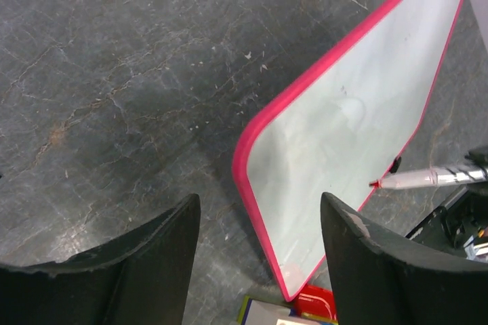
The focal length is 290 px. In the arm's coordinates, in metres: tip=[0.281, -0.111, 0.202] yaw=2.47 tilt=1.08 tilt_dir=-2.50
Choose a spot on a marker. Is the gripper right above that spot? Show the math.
Marker: at (468, 172)
Where the gripper would land: (249, 200)
Error right in the image ~ 0.097 m
Error up in the image ~ 0.013 m
Image right, in the arm's axes = (cos(yaw), sin(yaw)) = (cos(2.47), sin(2.47)) = (-0.783, 0.622)
Image up, in the arm's axes = (-sin(yaw), cos(yaw)) = (-0.622, -0.783)
Move = error right * image right + error up * image up = 0.097 * (-0.783, 0.622) + 0.013 * (-0.622, -0.783) = (-0.084, 0.050) m
Goal = tip + move = (0.281, -0.111) + (-0.084, 0.050) = (0.197, -0.061) m
Distance to move = sqrt((-0.084)**2 + 0.050**2) = 0.098 m
Lined up (within 0.02 m)? 0.098 >= 0.02, so no
